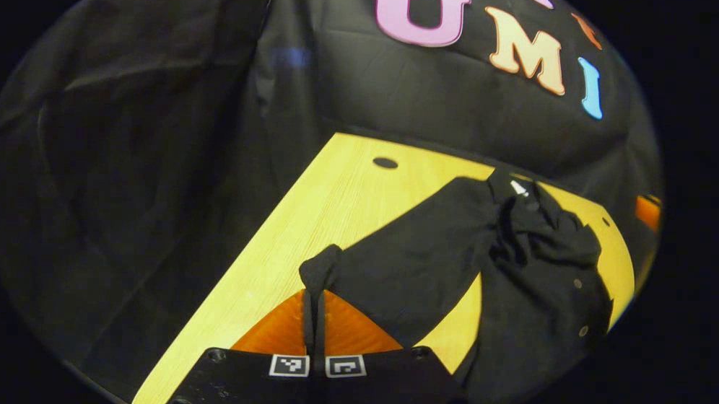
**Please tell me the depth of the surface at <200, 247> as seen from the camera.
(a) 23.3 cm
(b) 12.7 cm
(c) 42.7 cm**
c

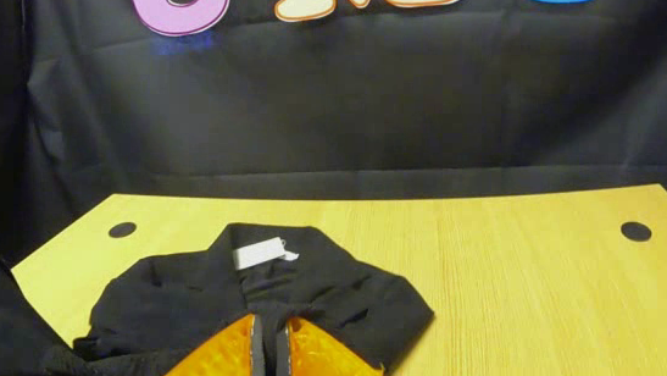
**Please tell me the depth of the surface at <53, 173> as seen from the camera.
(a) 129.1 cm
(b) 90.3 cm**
b

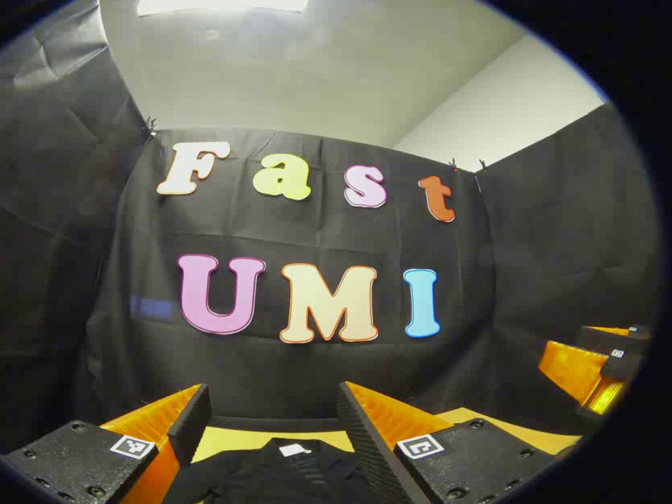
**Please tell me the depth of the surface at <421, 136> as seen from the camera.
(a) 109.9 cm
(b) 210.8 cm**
b

